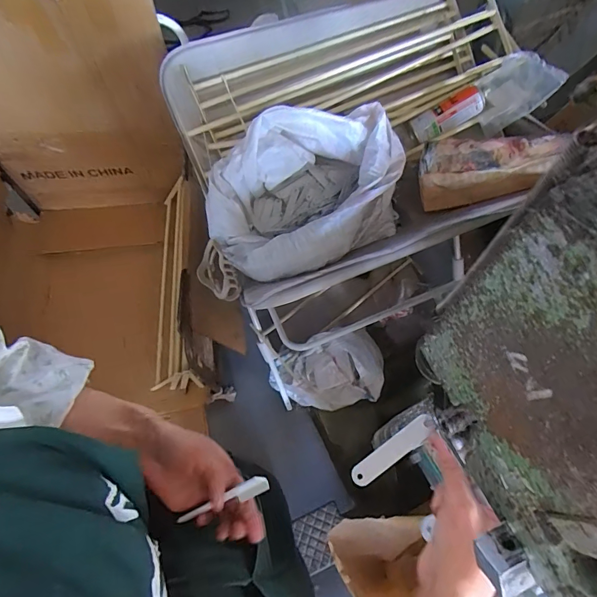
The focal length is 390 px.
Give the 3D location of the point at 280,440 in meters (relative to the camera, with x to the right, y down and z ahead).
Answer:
(-0.058, 0.478, 1.354)

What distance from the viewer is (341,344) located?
3.546 ft

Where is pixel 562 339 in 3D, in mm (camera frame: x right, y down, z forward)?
(71, 11, 104)

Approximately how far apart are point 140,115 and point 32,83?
0.278m

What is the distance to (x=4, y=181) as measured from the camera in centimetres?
133.3

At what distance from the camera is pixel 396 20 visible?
0.917 meters

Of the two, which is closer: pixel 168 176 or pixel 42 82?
pixel 42 82

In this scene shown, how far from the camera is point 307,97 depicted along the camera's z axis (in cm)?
88.4

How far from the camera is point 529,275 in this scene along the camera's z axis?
105mm

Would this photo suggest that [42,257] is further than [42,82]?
Yes

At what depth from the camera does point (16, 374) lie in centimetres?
37.2

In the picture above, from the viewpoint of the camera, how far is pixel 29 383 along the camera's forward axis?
36.6cm

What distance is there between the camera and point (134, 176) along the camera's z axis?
1.418m

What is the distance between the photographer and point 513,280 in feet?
0.368

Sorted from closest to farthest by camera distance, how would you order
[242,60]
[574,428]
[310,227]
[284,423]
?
[574,428] → [310,227] → [242,60] → [284,423]

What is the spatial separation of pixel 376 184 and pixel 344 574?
85.8cm

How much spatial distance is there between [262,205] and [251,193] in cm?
9.7

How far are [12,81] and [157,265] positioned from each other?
67.2cm

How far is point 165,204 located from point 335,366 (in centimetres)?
90.0

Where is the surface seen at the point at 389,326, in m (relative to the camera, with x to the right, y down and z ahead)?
(0.346, 0.103, 1.478)

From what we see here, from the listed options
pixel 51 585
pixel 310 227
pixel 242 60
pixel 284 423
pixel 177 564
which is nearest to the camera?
pixel 51 585

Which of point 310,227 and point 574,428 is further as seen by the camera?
point 310,227

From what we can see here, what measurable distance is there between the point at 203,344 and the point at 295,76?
743mm
